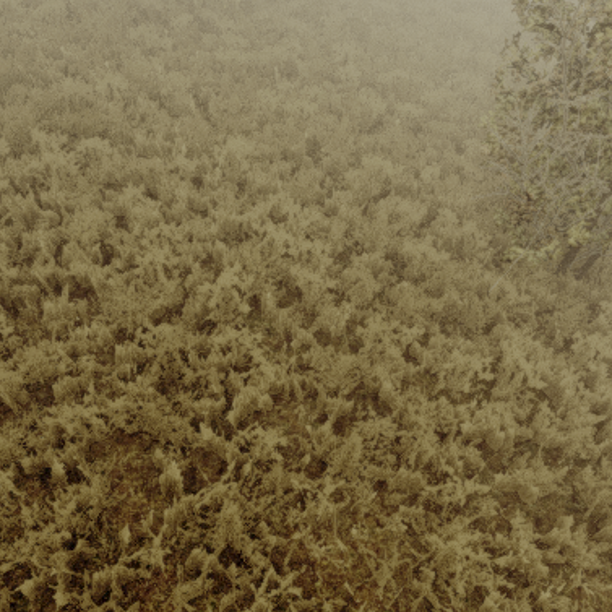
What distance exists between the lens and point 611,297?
7006 millimetres

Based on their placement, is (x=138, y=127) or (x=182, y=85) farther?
(x=182, y=85)

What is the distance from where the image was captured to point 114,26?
34.7 feet

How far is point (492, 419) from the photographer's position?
538 cm

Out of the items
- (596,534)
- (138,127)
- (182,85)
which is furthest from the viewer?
(182,85)

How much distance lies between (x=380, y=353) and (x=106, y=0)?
10.2 meters

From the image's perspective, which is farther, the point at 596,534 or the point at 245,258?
the point at 245,258

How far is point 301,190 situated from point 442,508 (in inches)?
188

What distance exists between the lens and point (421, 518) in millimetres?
4834

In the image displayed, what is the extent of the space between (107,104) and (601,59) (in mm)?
7115

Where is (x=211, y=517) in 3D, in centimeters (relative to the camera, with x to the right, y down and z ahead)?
(-79, 177, 451)

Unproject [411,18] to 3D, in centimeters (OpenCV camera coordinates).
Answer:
(282, -766, 1339)

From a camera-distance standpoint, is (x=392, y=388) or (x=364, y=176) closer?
(x=392, y=388)

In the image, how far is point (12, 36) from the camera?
374 inches

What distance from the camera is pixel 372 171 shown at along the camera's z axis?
781 cm

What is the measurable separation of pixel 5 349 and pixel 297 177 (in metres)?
4.50

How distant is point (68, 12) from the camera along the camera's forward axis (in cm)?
1119

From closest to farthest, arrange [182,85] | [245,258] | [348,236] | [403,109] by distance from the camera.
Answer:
[245,258] → [348,236] → [182,85] → [403,109]

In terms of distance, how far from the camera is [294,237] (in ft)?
22.1

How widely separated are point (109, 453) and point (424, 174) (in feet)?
19.5

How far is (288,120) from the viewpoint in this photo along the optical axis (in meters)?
8.28

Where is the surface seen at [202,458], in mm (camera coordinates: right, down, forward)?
(-1000, 1471, 5165)

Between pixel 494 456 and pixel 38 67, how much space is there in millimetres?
9378
